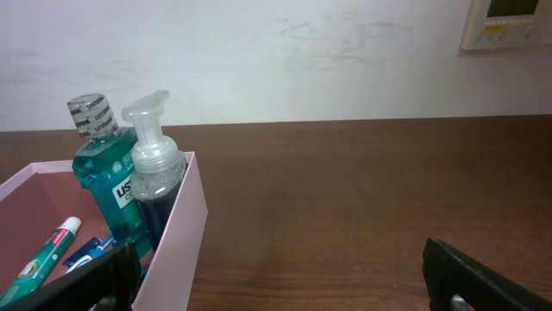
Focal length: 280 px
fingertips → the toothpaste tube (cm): 32.4
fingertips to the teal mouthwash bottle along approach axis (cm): 14.4
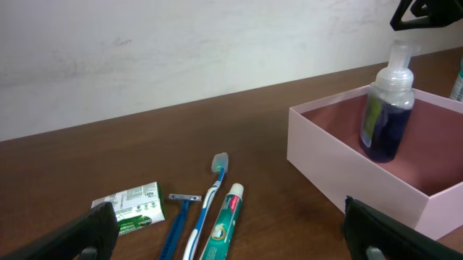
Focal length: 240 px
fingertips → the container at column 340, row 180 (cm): 21.9
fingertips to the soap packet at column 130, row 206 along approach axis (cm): 14.7
